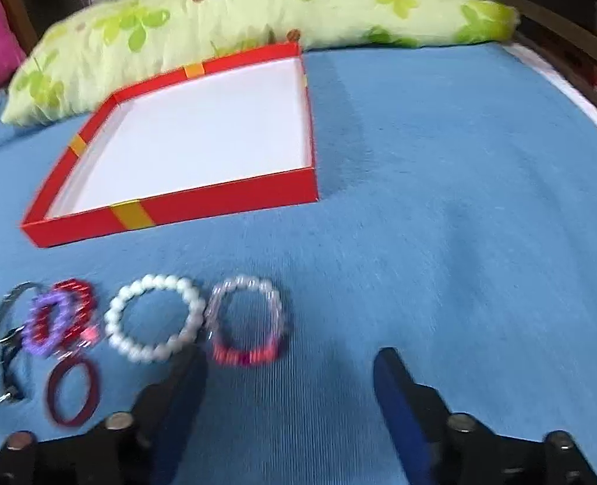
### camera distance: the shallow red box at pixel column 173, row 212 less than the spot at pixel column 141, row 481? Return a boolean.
False

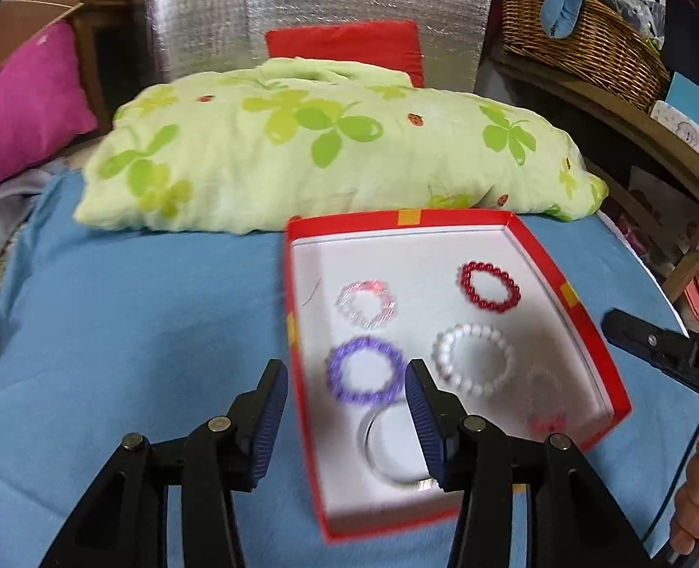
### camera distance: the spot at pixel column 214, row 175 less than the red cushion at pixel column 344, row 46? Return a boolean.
True

